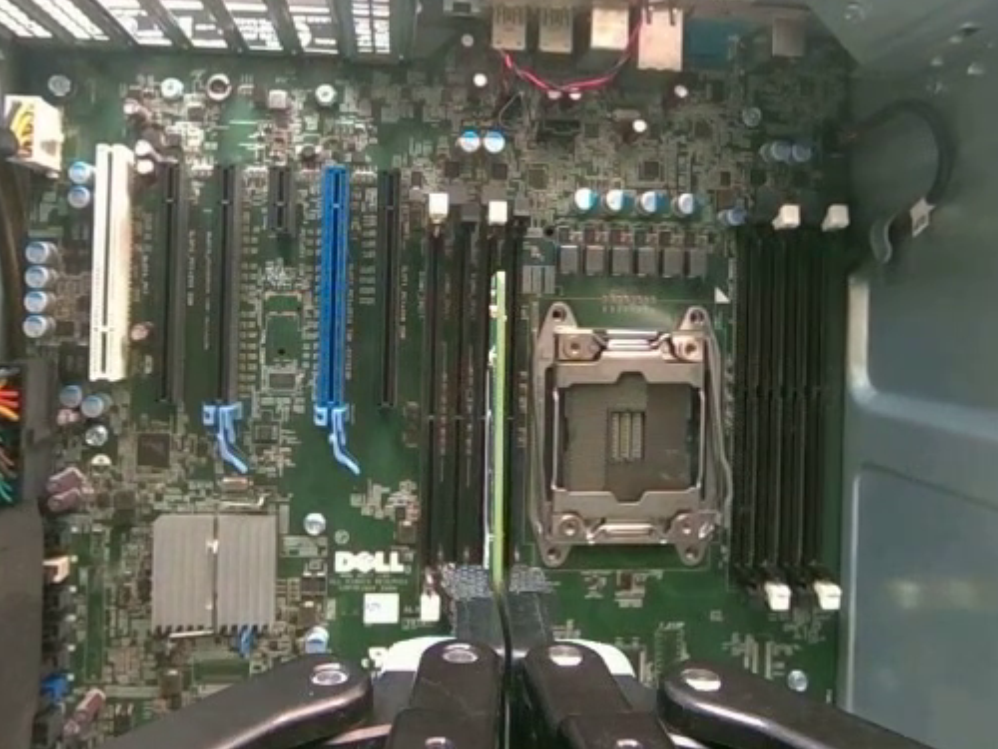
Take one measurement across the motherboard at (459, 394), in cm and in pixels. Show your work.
True size ≈ 26.9 cm
Edges: (61, 408), (759, 384)
Apparent size = sqrt((759 - 61)^2 + (408 - 384)^2) = 698 px
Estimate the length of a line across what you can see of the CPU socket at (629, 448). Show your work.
True size ≈ 8.4 cm
Edges: (629, 330), (629, 544)
Apparent size = 544 - 330 = 214 px
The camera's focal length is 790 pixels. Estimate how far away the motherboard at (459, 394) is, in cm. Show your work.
Depth = focal length * true size / apparent size = 790 * 26.9 / 698 = 30.4 cm
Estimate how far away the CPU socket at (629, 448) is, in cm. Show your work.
Depth = focal length * true size / apparent size = 790 * 8.4 / 214 = 31.0 cm
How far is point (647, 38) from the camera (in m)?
0.285
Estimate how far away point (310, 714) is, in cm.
8.3
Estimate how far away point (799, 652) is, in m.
0.317
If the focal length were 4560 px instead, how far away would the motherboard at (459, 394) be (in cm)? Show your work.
Depth = focal length * true size / apparent size = 4560 * 26.9 / 698 = 175.7 cm
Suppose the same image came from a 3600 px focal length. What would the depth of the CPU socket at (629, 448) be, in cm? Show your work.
Depth = focal length * true size / apparent size = 3600 * 8.4 / 214 = 141.3 cm
